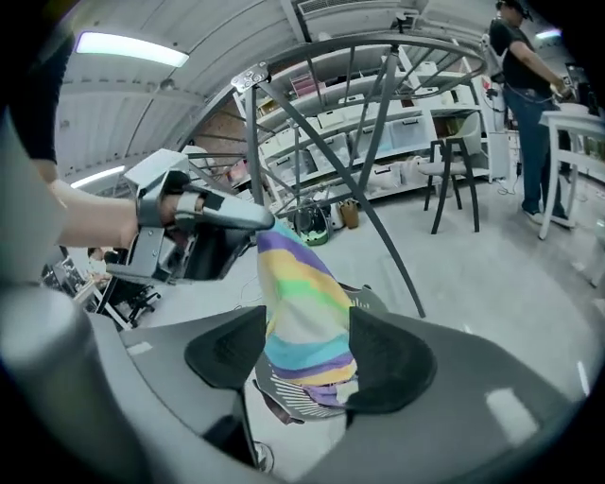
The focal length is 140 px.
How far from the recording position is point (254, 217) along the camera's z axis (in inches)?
5.60

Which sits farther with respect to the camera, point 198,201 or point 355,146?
point 355,146

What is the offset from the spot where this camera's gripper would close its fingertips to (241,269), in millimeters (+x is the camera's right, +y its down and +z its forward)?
(-653, 285, 1302)

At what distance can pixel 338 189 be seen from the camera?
1.456m

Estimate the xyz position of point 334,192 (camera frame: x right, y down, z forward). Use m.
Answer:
(0.319, -0.488, 1.481)

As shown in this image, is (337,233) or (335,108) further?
(335,108)

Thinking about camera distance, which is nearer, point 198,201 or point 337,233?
point 198,201

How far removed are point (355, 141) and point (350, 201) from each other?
773 mm

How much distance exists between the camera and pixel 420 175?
114.5 cm

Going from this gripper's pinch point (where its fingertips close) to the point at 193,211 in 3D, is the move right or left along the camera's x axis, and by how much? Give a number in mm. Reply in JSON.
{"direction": "left", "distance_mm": 102}

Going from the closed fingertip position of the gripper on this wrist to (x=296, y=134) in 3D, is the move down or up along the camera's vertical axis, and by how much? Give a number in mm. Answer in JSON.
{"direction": "up", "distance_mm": 548}

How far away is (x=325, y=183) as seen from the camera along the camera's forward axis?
1474 millimetres

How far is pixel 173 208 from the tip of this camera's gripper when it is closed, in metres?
0.152

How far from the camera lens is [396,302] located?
55.0 centimetres

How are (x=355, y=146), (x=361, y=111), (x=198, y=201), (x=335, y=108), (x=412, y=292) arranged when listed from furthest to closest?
(x=335, y=108) → (x=361, y=111) → (x=355, y=146) → (x=412, y=292) → (x=198, y=201)

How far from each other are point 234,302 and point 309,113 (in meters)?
2.330

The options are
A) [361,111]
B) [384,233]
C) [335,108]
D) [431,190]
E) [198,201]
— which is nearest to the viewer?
[198,201]

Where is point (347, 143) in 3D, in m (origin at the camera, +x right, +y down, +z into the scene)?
(0.449, -0.990, 1.305)

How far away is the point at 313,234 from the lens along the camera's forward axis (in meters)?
1.230

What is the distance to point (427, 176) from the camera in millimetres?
1107

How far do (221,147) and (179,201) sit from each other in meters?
2.936

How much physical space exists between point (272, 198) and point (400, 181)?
1938 mm

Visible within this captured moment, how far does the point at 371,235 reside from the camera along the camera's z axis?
110.9 cm

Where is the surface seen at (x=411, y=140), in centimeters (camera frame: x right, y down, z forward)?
(111.4, -101.3, 110.3)

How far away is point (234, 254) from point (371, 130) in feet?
5.368

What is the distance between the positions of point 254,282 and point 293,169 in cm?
127.3

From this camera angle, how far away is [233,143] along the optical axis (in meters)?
2.081
